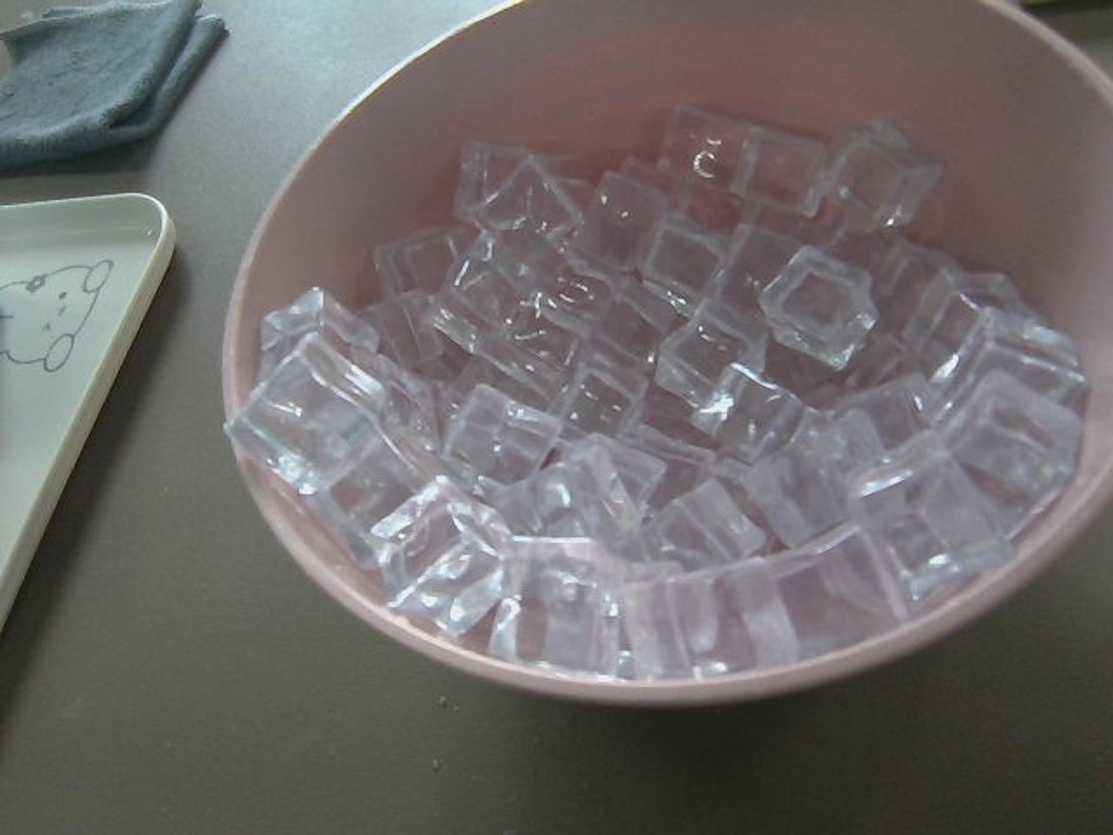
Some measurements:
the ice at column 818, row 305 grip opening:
1 inch.
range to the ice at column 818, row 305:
8 inches.
